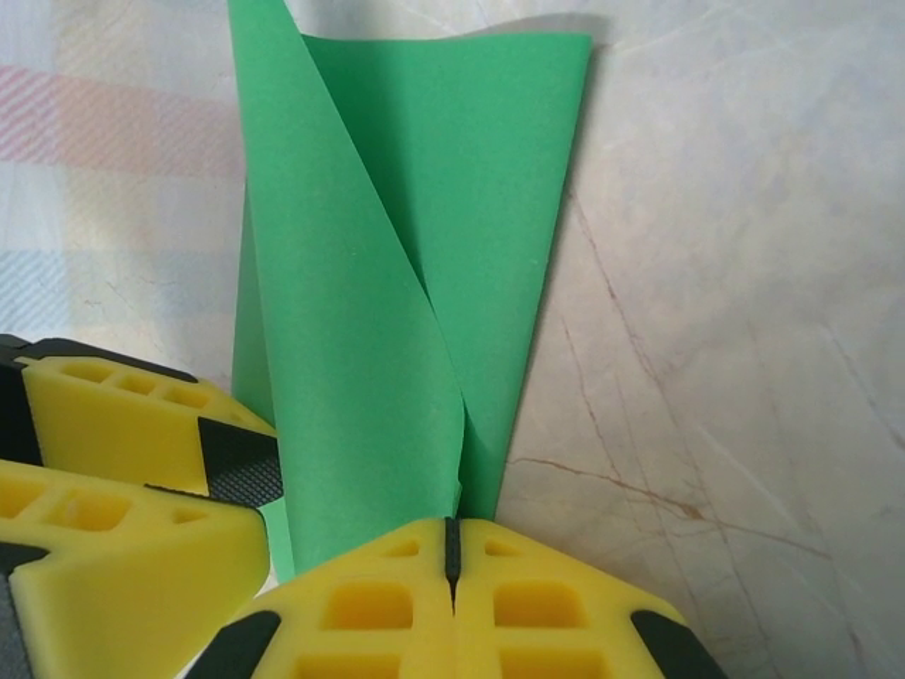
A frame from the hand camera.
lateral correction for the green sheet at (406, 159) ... 0.8 cm to the left
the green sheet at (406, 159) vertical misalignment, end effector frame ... 5.9 cm up
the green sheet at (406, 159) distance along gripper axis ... 2.8 cm
